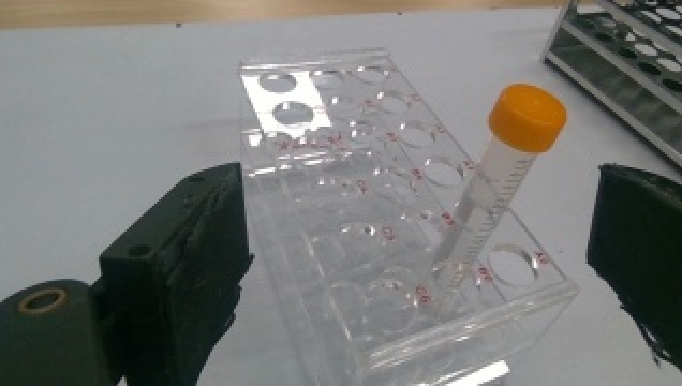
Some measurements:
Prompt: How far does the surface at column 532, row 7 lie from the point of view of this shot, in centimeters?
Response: roughly 53.9 centimeters

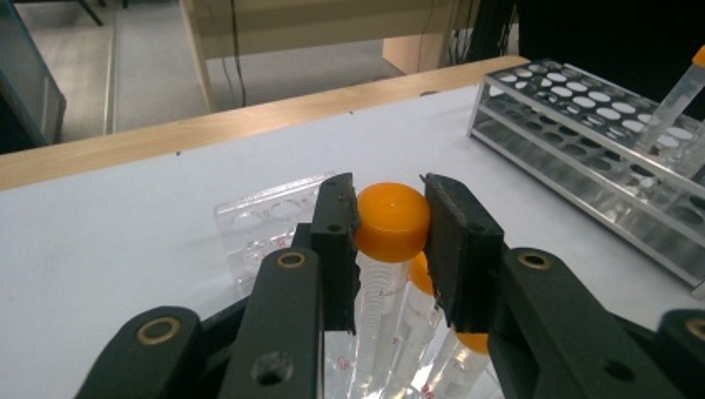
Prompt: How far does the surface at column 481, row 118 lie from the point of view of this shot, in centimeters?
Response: roughly 39.1 centimeters

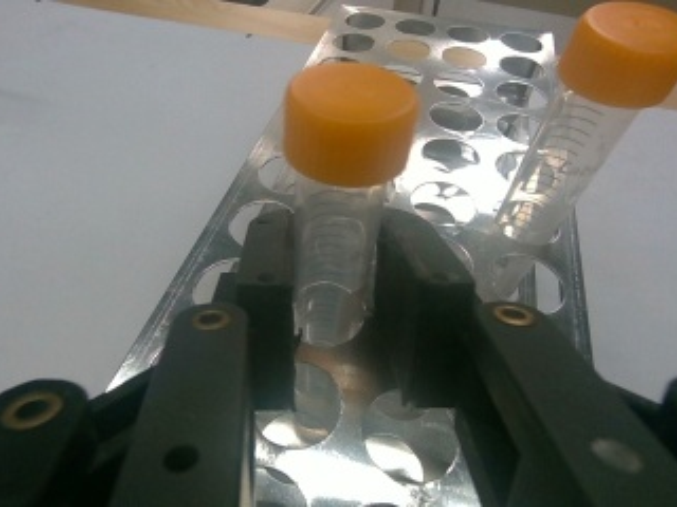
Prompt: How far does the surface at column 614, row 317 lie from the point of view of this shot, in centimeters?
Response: roughly 20.9 centimeters

